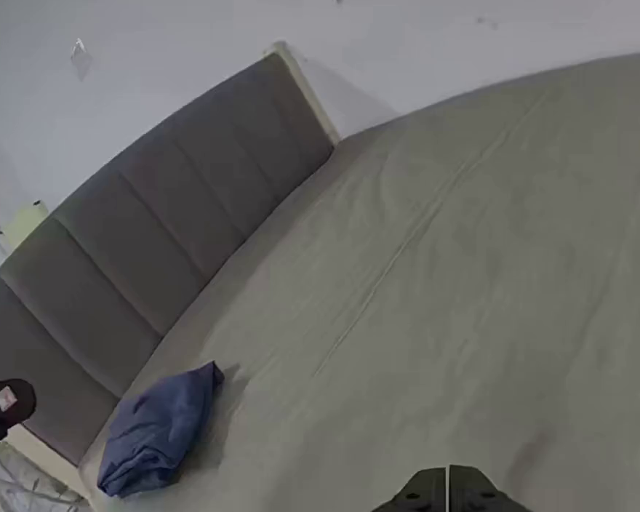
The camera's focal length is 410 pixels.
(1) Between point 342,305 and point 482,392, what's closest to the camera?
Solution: Point 482,392
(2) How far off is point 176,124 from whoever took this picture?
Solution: Around 95.8 cm
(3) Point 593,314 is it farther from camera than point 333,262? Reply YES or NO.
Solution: NO
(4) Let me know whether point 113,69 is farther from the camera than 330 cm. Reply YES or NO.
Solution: NO
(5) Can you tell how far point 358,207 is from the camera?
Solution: Around 76.2 cm
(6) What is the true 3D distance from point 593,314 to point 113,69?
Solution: Around 211.2 cm
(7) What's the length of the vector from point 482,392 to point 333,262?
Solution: Around 36.8 cm
